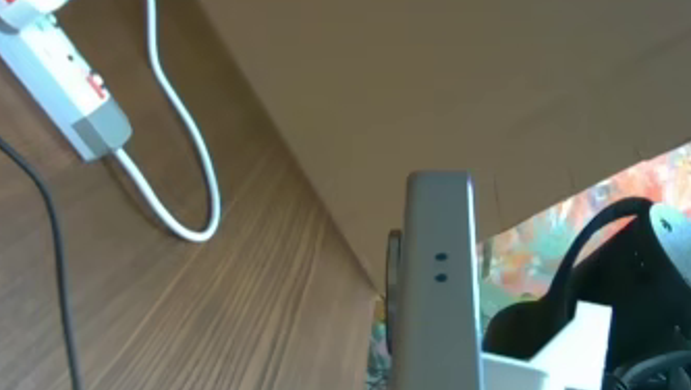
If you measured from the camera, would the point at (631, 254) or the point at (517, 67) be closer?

the point at (631, 254)

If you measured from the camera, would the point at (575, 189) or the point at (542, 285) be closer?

the point at (575, 189)

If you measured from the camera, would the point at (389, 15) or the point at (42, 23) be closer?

the point at (42, 23)

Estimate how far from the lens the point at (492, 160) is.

93.9 centimeters

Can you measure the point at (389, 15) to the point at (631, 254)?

68.3 centimeters

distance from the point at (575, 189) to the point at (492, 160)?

13.0 centimeters

